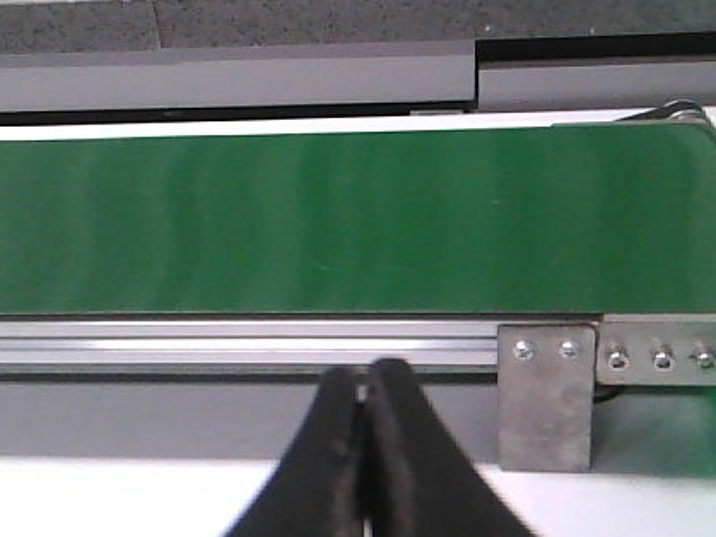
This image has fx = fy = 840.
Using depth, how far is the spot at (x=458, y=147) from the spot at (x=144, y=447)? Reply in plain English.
A straight line from the spot at (x=458, y=147) to the spot at (x=144, y=447) would be 196 mm long.
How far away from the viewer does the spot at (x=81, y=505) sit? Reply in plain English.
The range from the camera to the spot at (x=81, y=505) is 331 mm.
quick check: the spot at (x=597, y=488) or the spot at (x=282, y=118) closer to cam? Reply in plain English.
Depth-wise, of the spot at (x=597, y=488) and the spot at (x=282, y=118), the nearer is the spot at (x=597, y=488).
